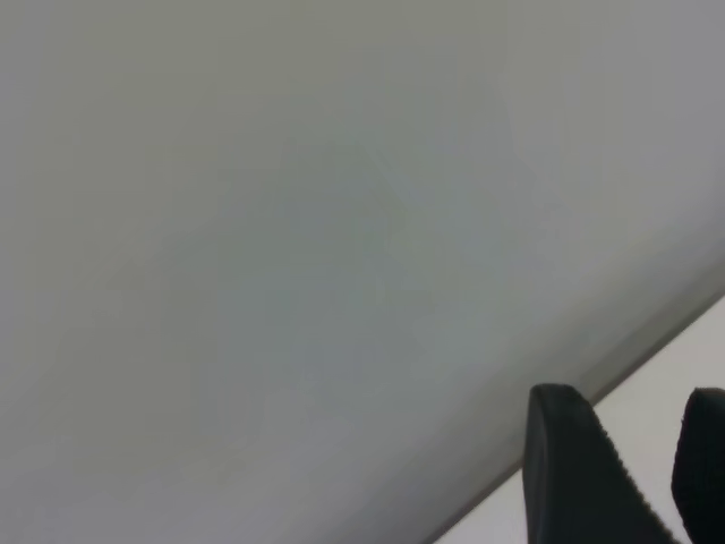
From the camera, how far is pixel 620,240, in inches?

About 23.0 in from the camera.

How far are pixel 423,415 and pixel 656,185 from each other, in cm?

Somewhere around 26.8 cm.

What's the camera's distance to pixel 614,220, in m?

0.567 m or so.

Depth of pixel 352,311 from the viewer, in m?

It's 0.460 m away.

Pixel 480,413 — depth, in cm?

I'd estimate 60.2 cm.

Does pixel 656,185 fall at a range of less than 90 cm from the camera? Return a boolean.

True

